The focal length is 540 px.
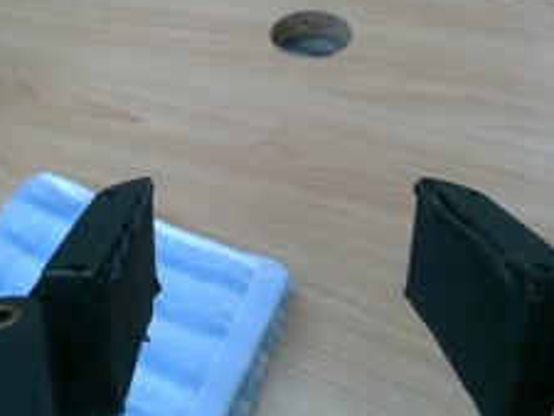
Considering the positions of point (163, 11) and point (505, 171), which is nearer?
point (505, 171)

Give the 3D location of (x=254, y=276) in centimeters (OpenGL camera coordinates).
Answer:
(-0.8, -2.5, -19.4)

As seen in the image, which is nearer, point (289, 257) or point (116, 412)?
point (116, 412)

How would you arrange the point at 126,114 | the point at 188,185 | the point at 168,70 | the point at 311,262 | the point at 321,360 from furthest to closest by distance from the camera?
the point at 168,70 → the point at 126,114 → the point at 188,185 → the point at 311,262 → the point at 321,360

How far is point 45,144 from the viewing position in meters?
0.271

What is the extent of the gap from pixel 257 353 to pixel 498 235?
0.413 feet

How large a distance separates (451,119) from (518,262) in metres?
0.217

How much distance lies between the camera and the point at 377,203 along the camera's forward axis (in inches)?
9.59

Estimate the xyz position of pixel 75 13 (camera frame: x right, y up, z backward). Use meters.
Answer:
(-0.136, 0.132, -0.346)

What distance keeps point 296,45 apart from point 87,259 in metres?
0.270

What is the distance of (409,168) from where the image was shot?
0.841 feet

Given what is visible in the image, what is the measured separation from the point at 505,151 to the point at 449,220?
0.637 ft

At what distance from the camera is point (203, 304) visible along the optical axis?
190mm

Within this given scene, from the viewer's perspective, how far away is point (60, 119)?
282 mm

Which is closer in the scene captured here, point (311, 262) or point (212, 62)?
point (311, 262)

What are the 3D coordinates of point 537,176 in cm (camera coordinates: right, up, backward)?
(11.9, 1.5, -25.2)

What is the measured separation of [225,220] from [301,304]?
52 millimetres

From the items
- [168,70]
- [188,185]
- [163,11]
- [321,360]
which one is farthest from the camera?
[163,11]

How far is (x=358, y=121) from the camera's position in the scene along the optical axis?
27.6 centimetres

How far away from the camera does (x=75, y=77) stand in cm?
30.3

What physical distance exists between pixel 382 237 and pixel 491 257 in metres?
0.156

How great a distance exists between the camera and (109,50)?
1.048ft

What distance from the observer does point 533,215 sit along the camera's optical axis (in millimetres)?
239
